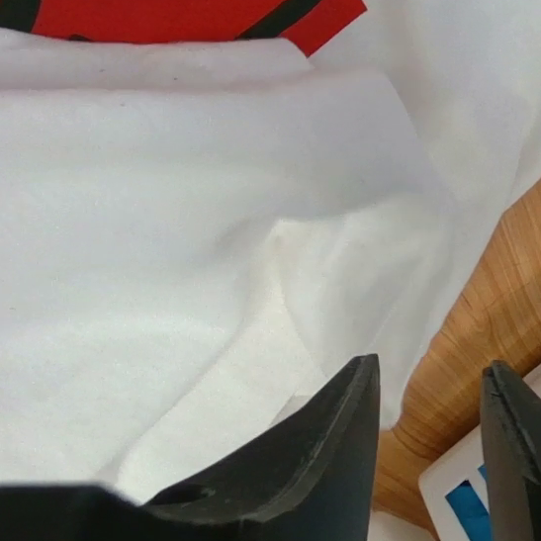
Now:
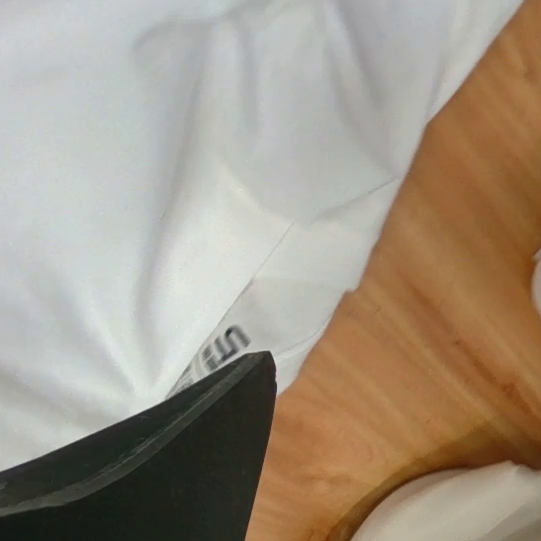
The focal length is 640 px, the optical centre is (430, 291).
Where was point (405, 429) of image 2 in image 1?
out of view
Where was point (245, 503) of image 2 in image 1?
on the gripper
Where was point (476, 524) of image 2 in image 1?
out of view
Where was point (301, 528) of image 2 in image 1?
out of view
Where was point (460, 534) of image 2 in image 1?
out of view
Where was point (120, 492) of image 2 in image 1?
on the gripper
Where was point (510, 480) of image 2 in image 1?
out of view
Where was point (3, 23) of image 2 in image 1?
out of view
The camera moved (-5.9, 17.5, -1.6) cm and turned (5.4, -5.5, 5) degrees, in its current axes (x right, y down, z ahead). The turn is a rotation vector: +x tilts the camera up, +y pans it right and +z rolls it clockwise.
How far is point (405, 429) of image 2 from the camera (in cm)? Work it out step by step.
Match in image 1: out of view, so can't triangulate
Depth by eye ≈ 35.6 cm
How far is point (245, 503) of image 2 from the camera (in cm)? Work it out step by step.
Match in image 1: it moves with the camera, so can't triangulate
Depth by eye ≈ 13.0 cm
